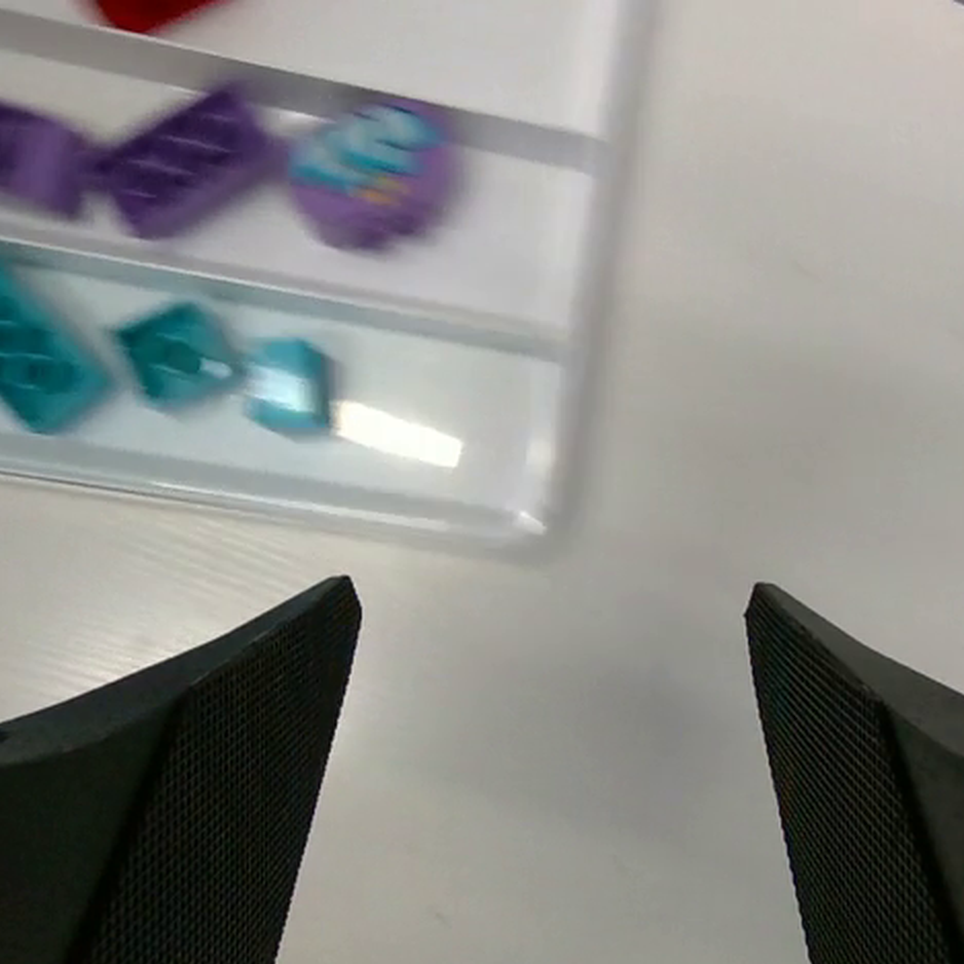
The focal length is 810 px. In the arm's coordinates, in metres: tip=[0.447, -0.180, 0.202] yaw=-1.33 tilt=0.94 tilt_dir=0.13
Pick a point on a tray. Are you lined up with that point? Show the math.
Tray: pixel (580, 270)
Going straight down, the gripper lands at: (499, 562)
Gap right in the image: about 0.031 m
Gap up in the image: about 0.124 m
Image right, in the arm's axes = (cos(yaw), sin(yaw)) = (cos(-1.33), sin(-1.33)) = (0.238, -0.971)
Image up, in the arm's axes = (-sin(yaw), cos(yaw)) = (0.971, 0.238)
Move = gap right * image right + gap up * image up = 0.031 * (0.238, -0.971) + 0.124 * (0.971, 0.238) = (0.128, -0.001) m
New position = tip + move = (0.447, -0.180) + (0.128, -0.001) = (0.575, -0.181) m
Length of the move = sqrt(0.128^2 + (-0.001)^2) = 0.128 m
Lined up (within 0.02 m)? 0.128 >= 0.02, so no
